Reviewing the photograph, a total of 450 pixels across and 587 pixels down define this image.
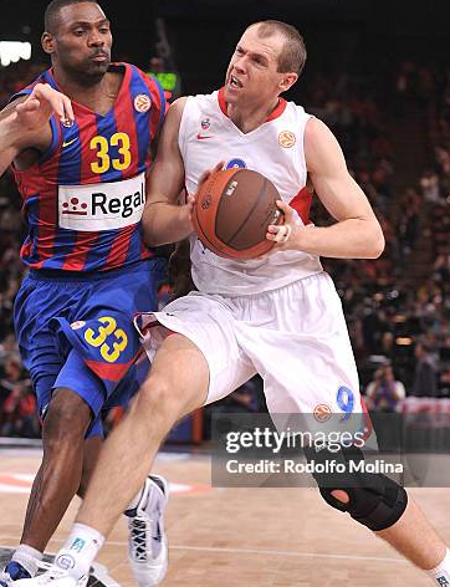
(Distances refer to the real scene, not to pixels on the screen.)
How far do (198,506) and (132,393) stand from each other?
383cm

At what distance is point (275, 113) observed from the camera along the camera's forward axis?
4103 millimetres

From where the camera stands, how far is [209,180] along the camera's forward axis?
3.75 meters

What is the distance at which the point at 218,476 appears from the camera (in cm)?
986

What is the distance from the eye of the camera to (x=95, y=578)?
195 inches

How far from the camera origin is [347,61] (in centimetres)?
1892

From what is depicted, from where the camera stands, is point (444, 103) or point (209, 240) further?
point (444, 103)

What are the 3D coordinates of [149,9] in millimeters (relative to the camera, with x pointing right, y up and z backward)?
(-961, 3629, -14862)

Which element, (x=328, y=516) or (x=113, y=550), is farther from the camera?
(x=328, y=516)

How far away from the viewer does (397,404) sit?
11.5 meters

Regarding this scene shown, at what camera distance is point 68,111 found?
3.65 m

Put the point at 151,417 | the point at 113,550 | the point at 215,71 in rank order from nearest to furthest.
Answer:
the point at 151,417
the point at 113,550
the point at 215,71

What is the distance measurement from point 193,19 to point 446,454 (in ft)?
30.1

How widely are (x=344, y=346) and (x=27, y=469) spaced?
21.8 ft

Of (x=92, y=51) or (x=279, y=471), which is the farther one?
(x=279, y=471)

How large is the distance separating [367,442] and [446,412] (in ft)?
24.9

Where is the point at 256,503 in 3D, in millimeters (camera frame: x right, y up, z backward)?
(227, -1498, -8221)

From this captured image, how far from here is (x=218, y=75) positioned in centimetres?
1786

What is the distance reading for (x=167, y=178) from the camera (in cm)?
415

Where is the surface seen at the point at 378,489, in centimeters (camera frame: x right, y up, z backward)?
(51, -65, -381)

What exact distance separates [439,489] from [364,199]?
19.5 feet

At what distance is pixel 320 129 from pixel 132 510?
61.0 inches

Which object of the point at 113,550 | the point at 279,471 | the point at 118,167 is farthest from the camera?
the point at 279,471
